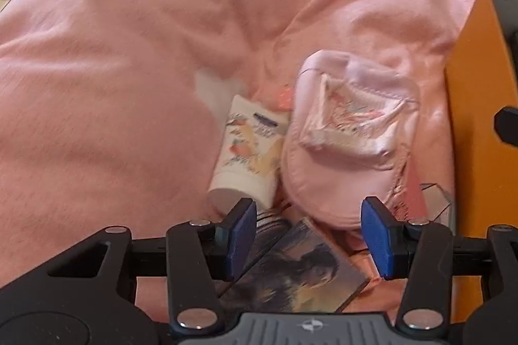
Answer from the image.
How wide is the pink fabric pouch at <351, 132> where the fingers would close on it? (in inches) 3.2in
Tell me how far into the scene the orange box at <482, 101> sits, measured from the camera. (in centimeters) 27.1cm
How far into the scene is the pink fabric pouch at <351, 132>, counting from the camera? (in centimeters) 25.1cm
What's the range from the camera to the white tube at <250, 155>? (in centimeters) 25.2cm
